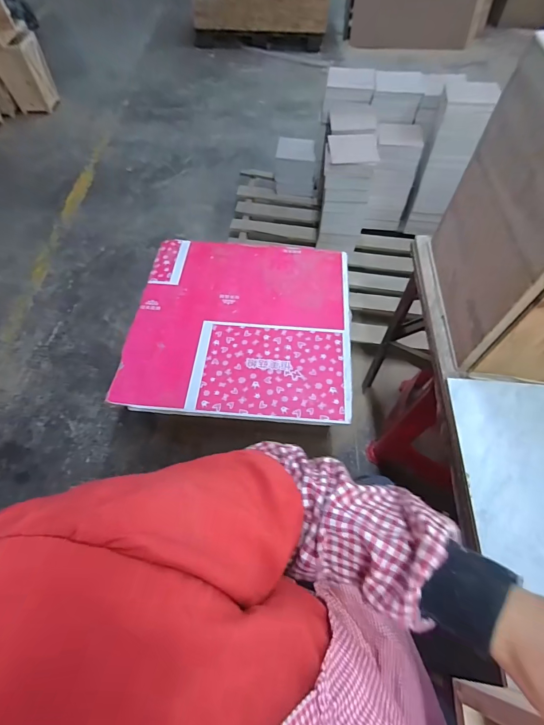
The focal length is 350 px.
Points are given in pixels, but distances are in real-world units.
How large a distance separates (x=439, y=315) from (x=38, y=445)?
4.489 ft

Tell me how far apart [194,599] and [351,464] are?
117.5cm

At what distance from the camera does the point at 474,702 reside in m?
0.36

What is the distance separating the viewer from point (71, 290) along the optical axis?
1666 millimetres

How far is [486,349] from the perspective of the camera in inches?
22.26

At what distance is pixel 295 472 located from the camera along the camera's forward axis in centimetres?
30.7

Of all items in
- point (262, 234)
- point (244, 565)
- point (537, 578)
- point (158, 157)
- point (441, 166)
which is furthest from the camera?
point (158, 157)

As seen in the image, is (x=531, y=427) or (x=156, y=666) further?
(x=531, y=427)

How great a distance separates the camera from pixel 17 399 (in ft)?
4.55

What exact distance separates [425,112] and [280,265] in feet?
3.28

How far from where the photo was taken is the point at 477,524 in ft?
1.60

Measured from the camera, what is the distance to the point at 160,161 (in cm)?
223.8

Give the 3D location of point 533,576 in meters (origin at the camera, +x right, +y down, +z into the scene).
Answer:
(0.340, 0.280, 0.453)

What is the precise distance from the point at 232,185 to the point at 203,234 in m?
0.44

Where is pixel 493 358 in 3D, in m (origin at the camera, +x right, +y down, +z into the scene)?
(0.364, -0.006, 0.578)

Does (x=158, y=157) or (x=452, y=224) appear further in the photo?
(x=158, y=157)

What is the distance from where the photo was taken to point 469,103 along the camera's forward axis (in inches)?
51.29

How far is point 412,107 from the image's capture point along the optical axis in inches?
57.58

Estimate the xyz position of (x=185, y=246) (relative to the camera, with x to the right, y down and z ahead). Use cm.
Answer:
(-28.6, -38.3, 117.7)

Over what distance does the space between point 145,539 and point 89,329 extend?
5.369ft

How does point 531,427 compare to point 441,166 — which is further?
point 441,166

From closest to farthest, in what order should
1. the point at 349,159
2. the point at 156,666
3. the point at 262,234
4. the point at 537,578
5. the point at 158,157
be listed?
the point at 156,666 → the point at 537,578 → the point at 349,159 → the point at 262,234 → the point at 158,157

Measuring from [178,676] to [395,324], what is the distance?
1.01 meters
